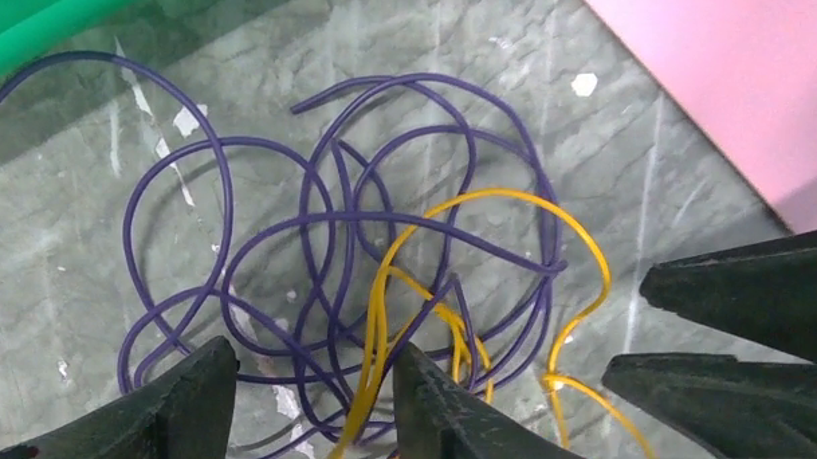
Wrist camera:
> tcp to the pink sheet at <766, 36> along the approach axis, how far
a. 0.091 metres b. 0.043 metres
a.
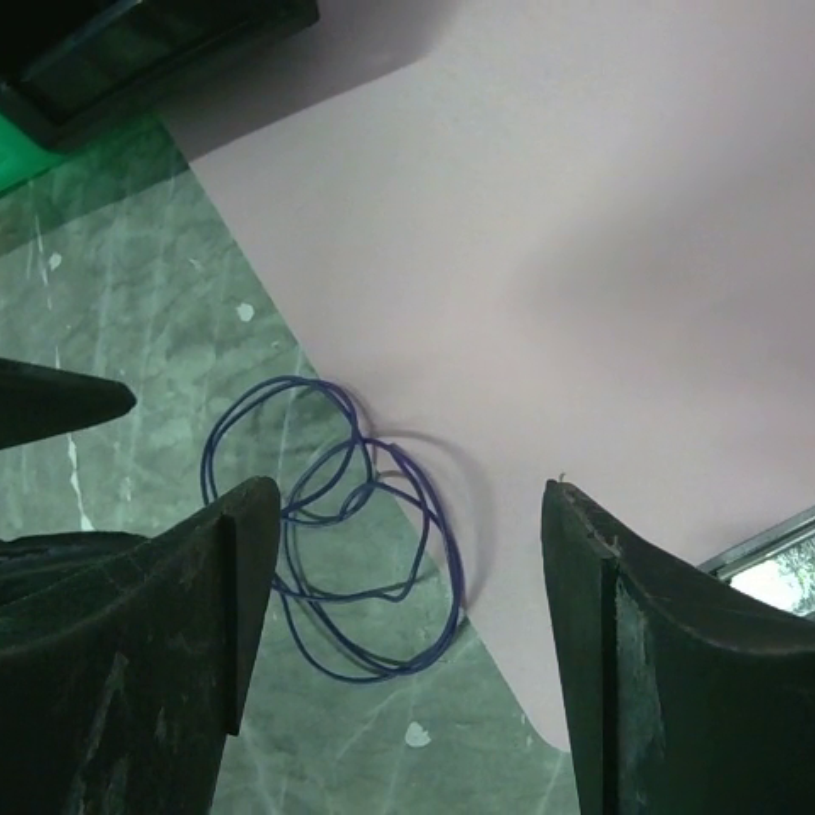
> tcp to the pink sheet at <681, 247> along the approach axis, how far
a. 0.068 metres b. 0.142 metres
a.
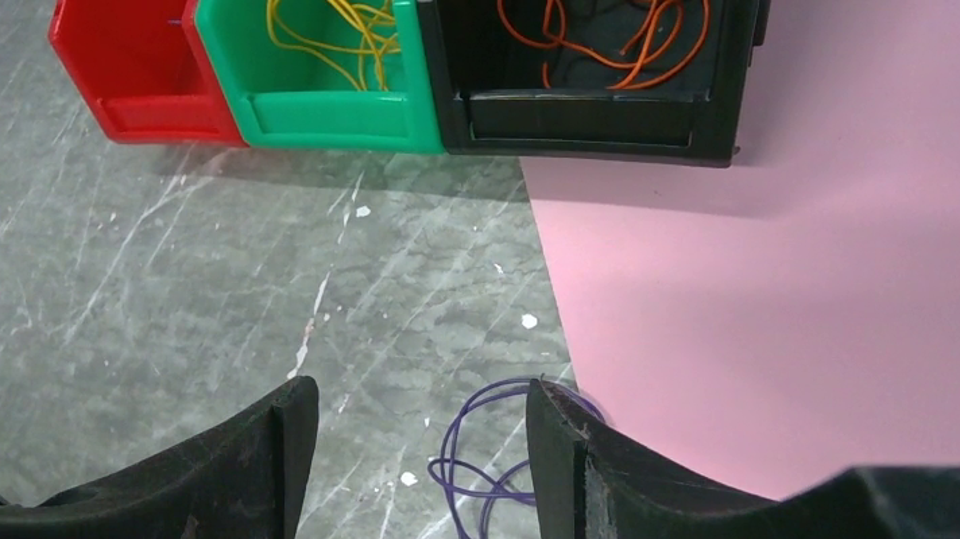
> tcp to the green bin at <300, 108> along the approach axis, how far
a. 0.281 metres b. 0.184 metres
b.
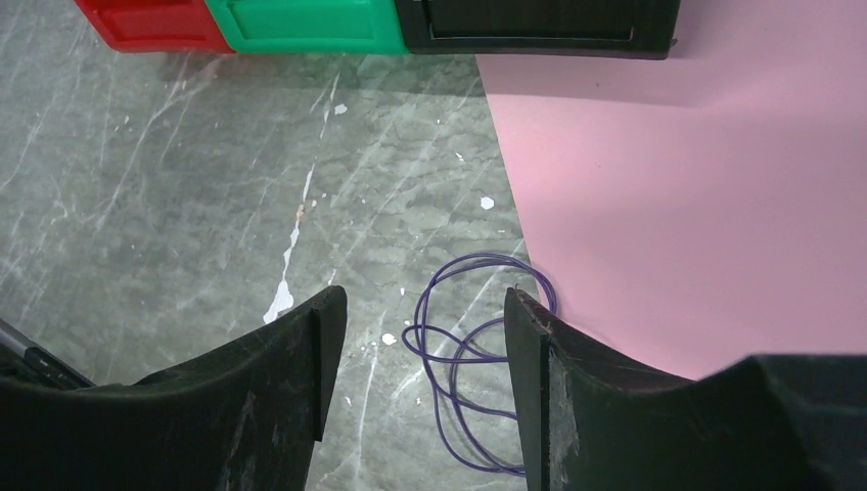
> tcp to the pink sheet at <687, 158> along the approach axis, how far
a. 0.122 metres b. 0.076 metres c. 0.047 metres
b.
